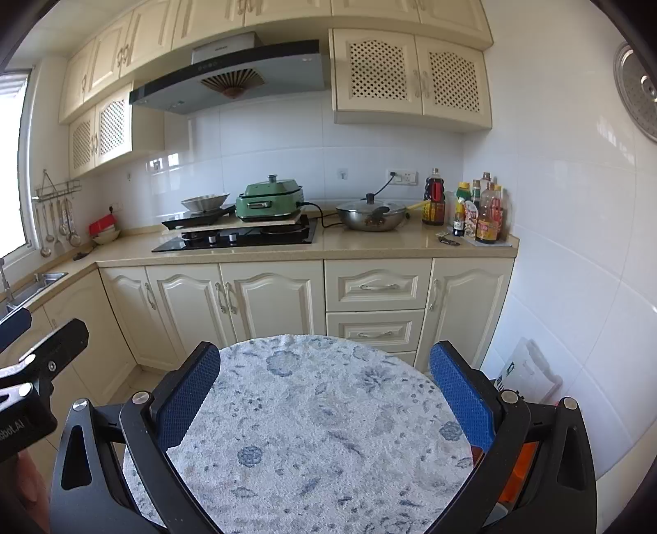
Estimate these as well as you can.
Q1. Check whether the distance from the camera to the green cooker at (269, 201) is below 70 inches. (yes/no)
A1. Yes.

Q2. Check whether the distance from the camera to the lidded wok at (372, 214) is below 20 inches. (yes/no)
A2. No.

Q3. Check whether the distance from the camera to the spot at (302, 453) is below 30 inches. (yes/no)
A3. Yes.

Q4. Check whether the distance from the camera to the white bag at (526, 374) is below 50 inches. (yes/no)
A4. Yes.

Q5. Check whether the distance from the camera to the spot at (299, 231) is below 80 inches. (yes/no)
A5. Yes.

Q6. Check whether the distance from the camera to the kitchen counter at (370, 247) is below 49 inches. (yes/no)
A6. Yes.

